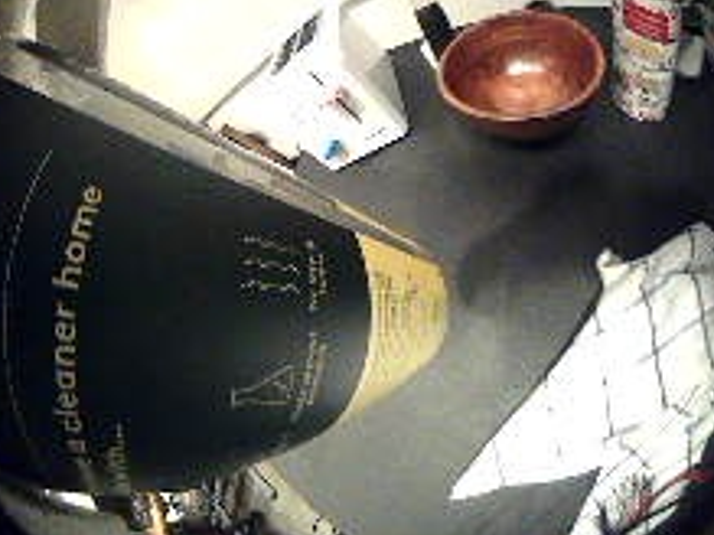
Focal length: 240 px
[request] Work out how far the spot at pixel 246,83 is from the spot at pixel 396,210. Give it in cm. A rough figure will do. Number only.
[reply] 82
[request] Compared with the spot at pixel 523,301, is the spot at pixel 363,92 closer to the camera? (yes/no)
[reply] no
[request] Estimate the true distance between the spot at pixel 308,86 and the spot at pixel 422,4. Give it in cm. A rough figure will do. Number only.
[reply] 19
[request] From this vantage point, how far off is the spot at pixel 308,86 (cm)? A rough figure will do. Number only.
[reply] 25
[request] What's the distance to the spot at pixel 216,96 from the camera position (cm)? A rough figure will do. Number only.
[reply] 76
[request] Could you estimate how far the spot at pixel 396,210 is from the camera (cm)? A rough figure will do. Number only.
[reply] 33
